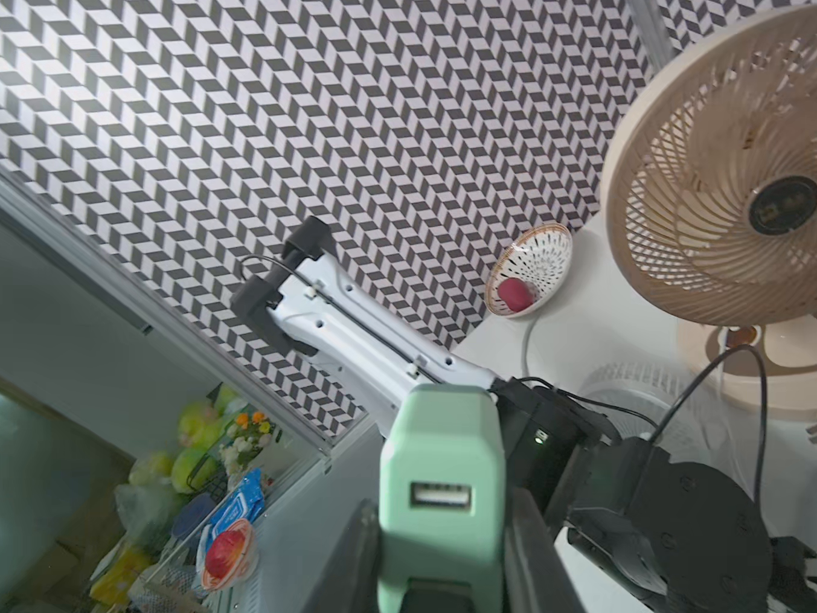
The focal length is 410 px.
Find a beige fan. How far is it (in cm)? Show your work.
Location: (784, 159)
Endpoints: (780, 9), (780, 414)
Size in the image = 414 - 9 = 405 px
Physical size ≈ 31.8 cm
Distance = focal length · physical size / size in the image = 410 · 31.8 / 405 = 32.2 cm
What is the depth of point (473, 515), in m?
0.077
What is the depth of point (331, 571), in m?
0.072
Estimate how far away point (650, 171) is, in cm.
31.1
